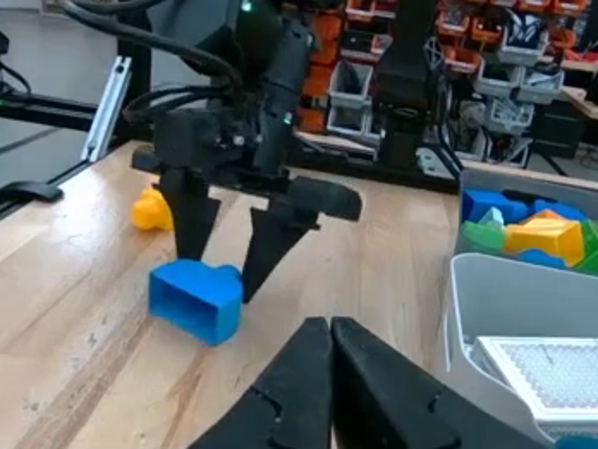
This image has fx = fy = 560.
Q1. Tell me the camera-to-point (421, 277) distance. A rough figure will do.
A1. About 51 centimetres

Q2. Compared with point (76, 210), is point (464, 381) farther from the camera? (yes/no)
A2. No

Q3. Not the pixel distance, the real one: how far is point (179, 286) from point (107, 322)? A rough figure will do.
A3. About 6 centimetres

